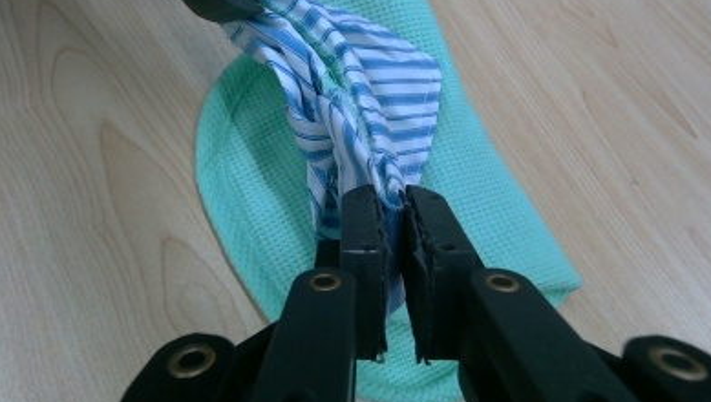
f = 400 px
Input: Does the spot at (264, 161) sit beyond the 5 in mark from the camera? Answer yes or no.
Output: Yes
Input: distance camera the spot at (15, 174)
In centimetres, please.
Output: The camera is separated from the spot at (15, 174) by 14.7 cm.
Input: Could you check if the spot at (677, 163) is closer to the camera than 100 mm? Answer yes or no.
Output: No
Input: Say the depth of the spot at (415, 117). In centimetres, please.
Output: The z-distance from the camera to the spot at (415, 117) is 16.4 cm.
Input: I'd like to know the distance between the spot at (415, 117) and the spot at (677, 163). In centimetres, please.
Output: A string stretched from the spot at (415, 117) to the spot at (677, 163) would measure 16.5 cm.
